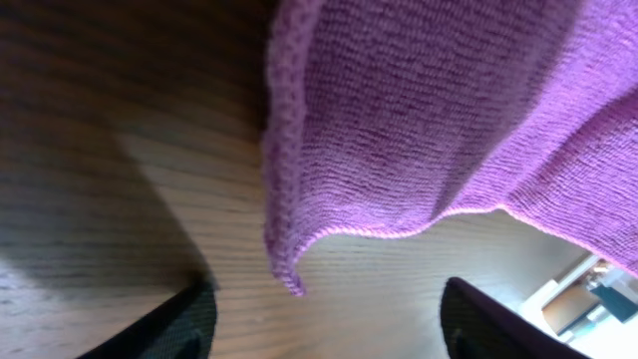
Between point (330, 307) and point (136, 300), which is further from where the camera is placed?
point (330, 307)

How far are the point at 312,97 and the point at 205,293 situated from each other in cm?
6.2

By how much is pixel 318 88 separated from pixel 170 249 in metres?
0.053

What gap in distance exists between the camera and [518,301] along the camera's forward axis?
634mm

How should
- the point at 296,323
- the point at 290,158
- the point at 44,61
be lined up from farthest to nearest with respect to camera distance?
the point at 296,323, the point at 290,158, the point at 44,61

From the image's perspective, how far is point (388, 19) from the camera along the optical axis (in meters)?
0.061

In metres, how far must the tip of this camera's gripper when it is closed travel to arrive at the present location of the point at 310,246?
0.020

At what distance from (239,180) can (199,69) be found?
0.029 metres

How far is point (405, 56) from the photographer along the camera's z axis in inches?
2.65

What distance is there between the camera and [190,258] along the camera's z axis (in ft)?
0.283

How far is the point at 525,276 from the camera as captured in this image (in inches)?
17.68

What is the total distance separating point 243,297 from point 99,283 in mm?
47

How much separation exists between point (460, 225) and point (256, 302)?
11.5cm

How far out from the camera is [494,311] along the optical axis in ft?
0.220

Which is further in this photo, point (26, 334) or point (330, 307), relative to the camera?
point (330, 307)

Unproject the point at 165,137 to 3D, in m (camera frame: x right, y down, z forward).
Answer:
(-0.030, -0.008, 0.061)

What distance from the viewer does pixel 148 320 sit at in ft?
0.228

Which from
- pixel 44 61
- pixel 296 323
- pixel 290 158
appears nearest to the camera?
pixel 44 61

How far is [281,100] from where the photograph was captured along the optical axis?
0.204 feet

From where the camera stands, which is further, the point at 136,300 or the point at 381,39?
the point at 136,300

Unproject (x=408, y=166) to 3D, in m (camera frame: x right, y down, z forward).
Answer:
(0.023, -0.004, 0.088)

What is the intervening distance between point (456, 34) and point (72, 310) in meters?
0.109

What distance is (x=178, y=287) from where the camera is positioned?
91 mm

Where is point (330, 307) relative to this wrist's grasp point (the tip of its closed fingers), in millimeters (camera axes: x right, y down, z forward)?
(5, 28, 61)

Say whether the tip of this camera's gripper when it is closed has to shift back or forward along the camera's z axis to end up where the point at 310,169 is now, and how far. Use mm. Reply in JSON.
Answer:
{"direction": "back", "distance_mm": 18}

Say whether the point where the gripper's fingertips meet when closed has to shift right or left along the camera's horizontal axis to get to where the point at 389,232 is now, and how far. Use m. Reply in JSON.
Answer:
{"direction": "right", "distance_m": 0.024}

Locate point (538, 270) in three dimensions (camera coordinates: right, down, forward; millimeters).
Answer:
(324, 135, 478)
